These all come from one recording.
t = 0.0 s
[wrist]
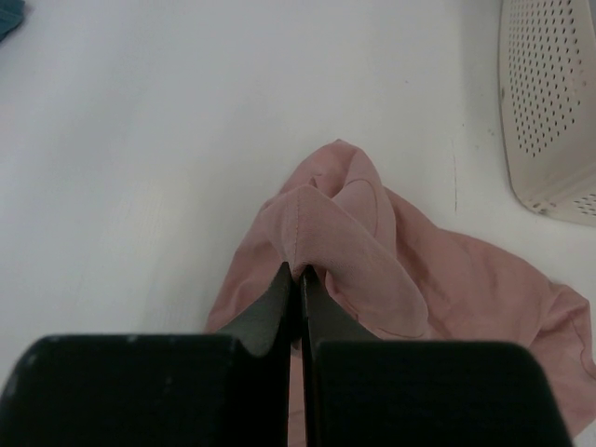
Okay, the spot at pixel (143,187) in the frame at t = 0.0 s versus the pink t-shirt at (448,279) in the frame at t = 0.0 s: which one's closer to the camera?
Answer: the pink t-shirt at (448,279) in the frame at t = 0.0 s
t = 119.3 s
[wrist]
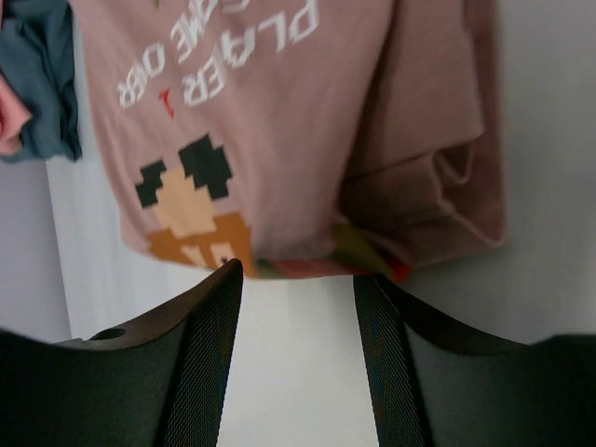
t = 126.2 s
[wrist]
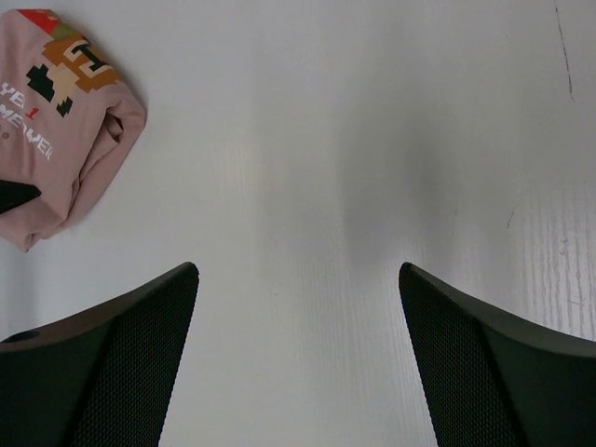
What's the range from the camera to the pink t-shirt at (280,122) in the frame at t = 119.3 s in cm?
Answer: 11.6 cm
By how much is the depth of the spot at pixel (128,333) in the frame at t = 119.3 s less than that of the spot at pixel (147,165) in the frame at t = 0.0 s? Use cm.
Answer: 36.6 cm
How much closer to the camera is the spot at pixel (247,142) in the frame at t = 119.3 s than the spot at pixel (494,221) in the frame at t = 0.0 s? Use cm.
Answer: 27.3 cm
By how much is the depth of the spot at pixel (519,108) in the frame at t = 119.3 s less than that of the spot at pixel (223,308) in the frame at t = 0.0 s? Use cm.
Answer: 27.3 cm
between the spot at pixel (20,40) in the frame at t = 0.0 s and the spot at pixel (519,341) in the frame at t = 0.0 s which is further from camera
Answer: the spot at pixel (20,40) in the frame at t = 0.0 s
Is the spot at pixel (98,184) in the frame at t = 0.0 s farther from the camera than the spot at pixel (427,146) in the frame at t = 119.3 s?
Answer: yes
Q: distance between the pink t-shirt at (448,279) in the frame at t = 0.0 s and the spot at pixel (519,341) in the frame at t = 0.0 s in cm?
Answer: 8.5 cm
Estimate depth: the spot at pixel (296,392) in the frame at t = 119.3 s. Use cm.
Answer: 19.1 cm
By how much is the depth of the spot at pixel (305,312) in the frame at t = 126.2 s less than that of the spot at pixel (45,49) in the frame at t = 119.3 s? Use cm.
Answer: 7.6 cm
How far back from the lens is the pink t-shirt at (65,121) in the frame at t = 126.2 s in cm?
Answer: 36.1 cm
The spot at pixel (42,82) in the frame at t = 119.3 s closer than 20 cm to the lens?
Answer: no
